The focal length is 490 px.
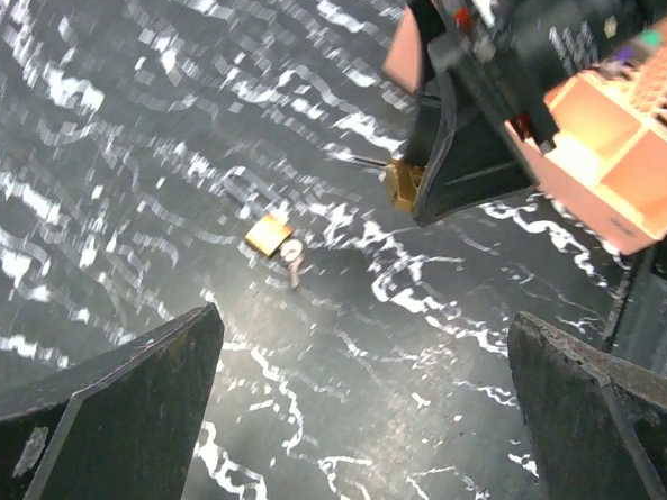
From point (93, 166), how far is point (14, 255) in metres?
0.092

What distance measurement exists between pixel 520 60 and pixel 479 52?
23mm

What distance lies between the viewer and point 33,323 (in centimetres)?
36.1

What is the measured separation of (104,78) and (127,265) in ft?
0.597

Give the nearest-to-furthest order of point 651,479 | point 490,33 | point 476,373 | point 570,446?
point 651,479
point 570,446
point 490,33
point 476,373

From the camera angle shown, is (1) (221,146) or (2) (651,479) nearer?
(2) (651,479)

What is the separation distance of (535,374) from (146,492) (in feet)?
0.310

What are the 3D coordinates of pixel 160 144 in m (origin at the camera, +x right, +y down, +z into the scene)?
(-0.150, -0.091, 0.435)

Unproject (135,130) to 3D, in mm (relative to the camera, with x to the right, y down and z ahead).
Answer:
(-171, -103, 436)

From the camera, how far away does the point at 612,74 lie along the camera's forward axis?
1.849 feet

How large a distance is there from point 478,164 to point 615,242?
0.988ft

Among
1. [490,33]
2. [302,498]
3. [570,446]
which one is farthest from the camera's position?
[302,498]

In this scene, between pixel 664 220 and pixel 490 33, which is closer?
pixel 490 33

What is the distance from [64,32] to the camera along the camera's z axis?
46.1cm

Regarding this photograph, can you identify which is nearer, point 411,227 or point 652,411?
point 652,411

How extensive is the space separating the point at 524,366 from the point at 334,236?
12.24 inches

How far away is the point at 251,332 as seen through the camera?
38.7 cm

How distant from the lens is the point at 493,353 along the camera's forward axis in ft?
1.368

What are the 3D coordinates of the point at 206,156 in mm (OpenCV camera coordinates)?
(-111, -82, 439)

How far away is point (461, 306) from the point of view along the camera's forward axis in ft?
1.406

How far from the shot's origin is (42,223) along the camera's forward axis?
39.0 cm

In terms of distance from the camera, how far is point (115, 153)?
1.391 feet

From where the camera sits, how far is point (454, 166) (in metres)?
0.269
